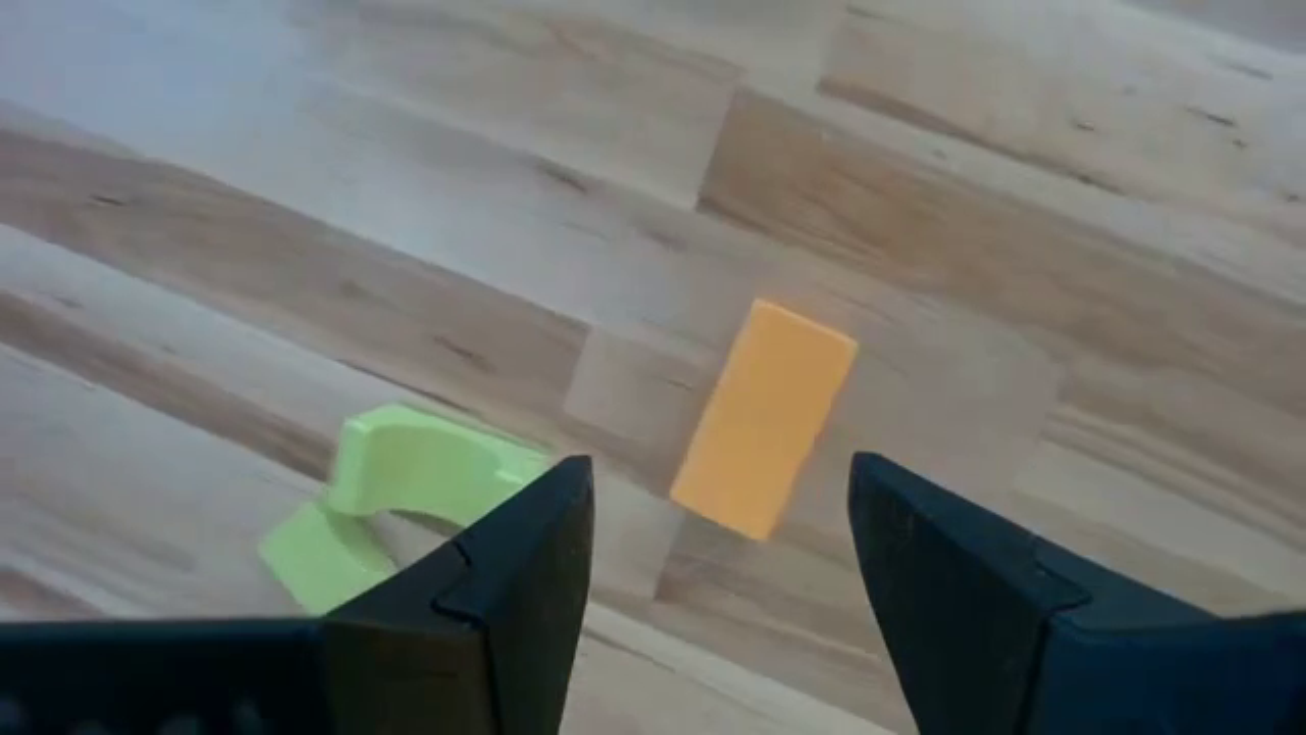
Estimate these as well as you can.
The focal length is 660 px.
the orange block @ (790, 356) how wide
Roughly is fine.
30 mm
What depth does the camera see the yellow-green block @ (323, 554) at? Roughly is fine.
221 mm
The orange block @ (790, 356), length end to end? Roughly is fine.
59 mm
